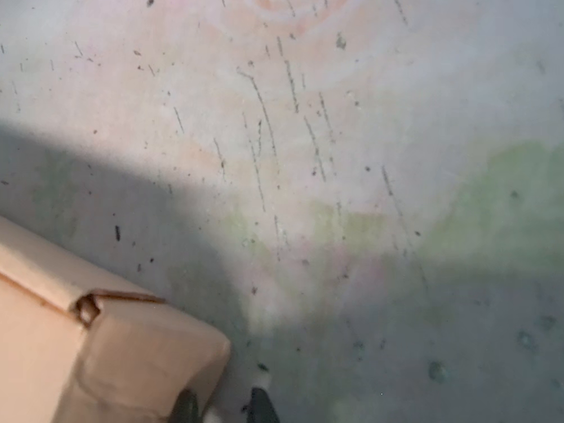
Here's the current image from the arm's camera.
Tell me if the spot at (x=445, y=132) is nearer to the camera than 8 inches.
yes

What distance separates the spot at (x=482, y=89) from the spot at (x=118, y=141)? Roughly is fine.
About 5 inches apart.

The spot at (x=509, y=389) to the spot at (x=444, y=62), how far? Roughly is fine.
Approximately 3 inches.

